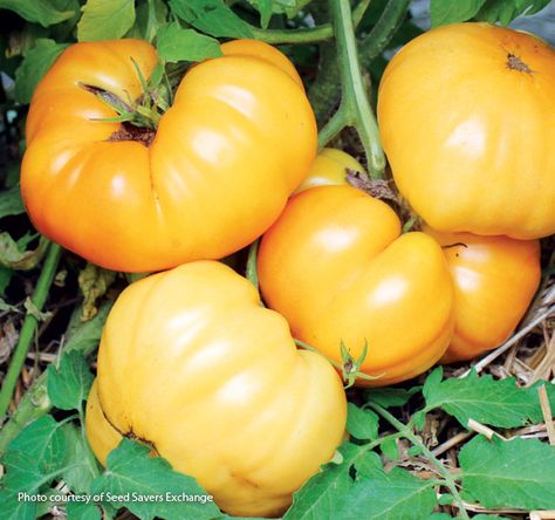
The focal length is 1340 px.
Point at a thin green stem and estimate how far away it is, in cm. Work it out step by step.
Position in the image: (424, 452)
Edges: (371, 402), (468, 517)
Span in pixels = √((468 - 371)² + (517 - 402)²) = 150 px
True span ≈ 5.8 cm
Depth = focal length × true span / span in pixels = 1340 × 5.8 / 150 = 51.8 cm
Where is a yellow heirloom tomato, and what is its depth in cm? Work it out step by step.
Position in the image: (166, 164)
Edges: (21, 178), (314, 129)
Span in pixels = √((314 - 21)² + (178 - 129)²) = 297 px
True span ≈ 11.4 cm
Depth = focal length × true span / span in pixels = 1340 × 11.4 / 297 = 51.4 cm
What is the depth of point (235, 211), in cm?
51.5
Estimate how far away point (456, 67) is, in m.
0.525
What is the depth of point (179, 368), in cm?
48.7
